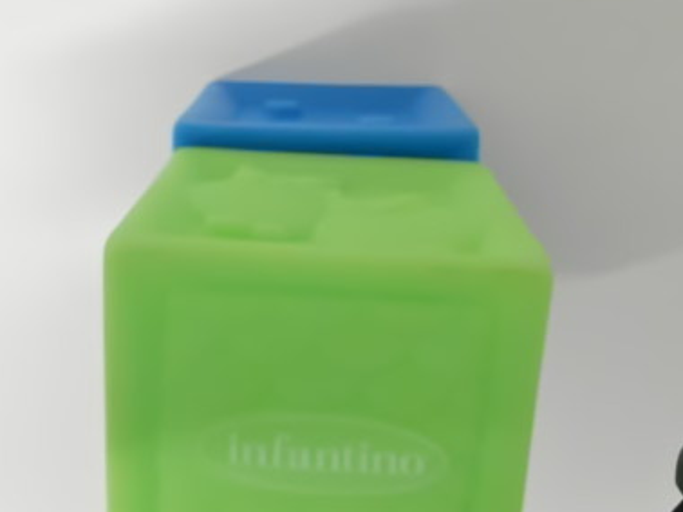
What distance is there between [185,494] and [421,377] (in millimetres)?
34

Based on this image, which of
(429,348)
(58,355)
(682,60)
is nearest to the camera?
(429,348)

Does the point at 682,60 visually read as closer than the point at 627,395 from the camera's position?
Yes

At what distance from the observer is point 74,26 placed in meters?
0.20

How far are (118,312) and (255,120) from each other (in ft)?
0.20

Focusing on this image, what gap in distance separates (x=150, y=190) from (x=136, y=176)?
7.9 centimetres

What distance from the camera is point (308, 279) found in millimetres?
109

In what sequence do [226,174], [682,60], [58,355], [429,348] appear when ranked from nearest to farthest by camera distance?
[429,348]
[226,174]
[682,60]
[58,355]

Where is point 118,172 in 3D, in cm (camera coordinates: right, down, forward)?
(-5.1, -1.9, 20.7)

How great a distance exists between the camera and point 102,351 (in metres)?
0.22

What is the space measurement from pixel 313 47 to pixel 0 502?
13.9cm

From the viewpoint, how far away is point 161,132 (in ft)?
0.67

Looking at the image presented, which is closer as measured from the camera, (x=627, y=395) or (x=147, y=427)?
(x=147, y=427)

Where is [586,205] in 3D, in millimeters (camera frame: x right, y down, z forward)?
(56, -12, 211)

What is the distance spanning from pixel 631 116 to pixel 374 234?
0.11 metres

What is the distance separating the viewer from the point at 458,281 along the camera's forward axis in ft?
0.36

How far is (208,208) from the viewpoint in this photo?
12.4 cm

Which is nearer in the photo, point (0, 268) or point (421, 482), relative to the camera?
point (421, 482)

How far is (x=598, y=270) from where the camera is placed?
21.7cm

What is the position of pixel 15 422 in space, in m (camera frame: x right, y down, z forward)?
(-0.081, 0.041, 0.227)

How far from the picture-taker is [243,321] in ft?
0.36

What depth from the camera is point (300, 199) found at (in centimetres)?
13.0

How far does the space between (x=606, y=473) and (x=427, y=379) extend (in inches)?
5.54
